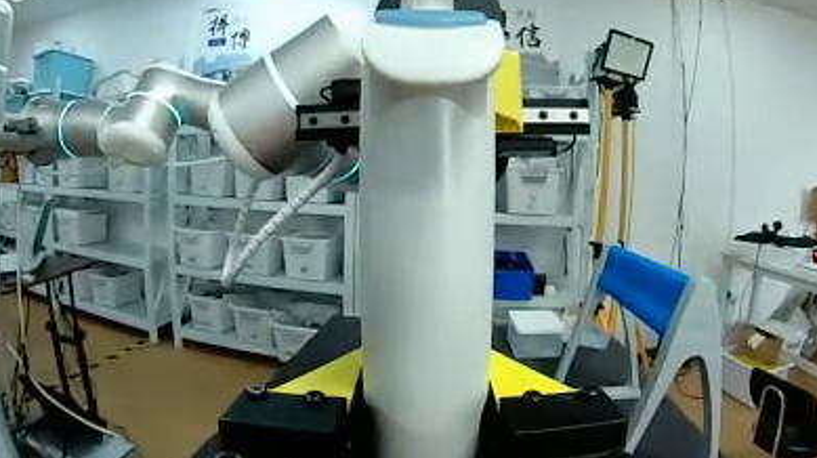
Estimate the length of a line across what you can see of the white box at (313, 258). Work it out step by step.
Real size ≈ 30.5 cm
Endpoints: (284, 258), (339, 258)
Size in pixels = 339 − 284 = 55 px
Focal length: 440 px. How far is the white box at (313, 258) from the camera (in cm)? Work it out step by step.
Distance = focal length × real size ÷ size in pixels = 440 × 30.5 ÷ 55 = 244.0 cm
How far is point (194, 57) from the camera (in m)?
2.874
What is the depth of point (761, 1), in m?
2.492
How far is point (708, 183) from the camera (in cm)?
258.2
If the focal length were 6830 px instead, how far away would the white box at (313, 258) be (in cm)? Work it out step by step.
Distance = focal length × real size ÷ size in pixels = 6830 × 30.5 ÷ 55 = 3787.5 cm
